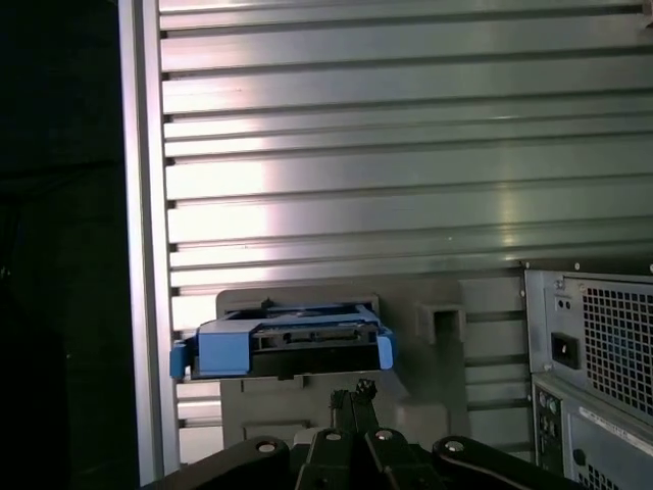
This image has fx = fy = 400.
From where the picture was taken, point [167, 58] is about 37.3 cm away.
Between point [307, 468] and point [164, 59], the one that comes first in depth is point [307, 468].
The distance between the camera and the disk at [296, 343] comes out to 21.1 cm.
Of the two, point [573, 301] and point [101, 371], the one nearest the camera is point [573, 301].
Point [80, 123] has a depth from the camera of 120.0 cm.
Point [420, 334] appears at a camera distance of 35.2 cm.
